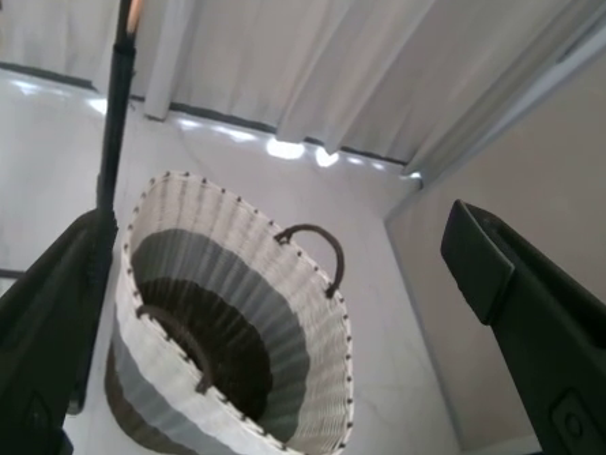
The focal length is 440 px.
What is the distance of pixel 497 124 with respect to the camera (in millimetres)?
1590

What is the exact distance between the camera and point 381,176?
180.4 cm

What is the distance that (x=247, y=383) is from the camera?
949 millimetres

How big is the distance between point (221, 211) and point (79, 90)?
0.860 m

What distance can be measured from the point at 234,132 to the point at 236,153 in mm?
92

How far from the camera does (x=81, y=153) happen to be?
123.1cm

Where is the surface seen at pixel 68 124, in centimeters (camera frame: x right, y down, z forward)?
(-71.6, -31.6, 126.8)

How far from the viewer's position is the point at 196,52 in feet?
4.411

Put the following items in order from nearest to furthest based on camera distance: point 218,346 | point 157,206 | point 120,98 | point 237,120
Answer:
point 120,98, point 157,206, point 218,346, point 237,120

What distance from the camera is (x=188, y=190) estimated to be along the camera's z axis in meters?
0.821

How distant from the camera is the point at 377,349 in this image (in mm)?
1317

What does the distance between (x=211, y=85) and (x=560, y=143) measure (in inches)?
40.40

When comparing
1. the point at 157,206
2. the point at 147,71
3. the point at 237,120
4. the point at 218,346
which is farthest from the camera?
the point at 237,120

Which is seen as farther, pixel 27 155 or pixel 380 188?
pixel 380 188

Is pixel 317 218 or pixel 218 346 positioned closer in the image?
pixel 218 346

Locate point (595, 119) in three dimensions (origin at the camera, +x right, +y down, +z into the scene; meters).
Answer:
(0.703, -0.263, 1.149)

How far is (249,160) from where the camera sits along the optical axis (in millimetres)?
1529

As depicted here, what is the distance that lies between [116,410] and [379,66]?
1.234 meters

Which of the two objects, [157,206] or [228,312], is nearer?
[157,206]

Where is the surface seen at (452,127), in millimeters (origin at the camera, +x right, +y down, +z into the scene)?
(558, -379, 1738)

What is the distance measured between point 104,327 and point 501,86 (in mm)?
1503

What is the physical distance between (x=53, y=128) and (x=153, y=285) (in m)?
0.658

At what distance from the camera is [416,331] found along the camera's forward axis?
4.663 feet
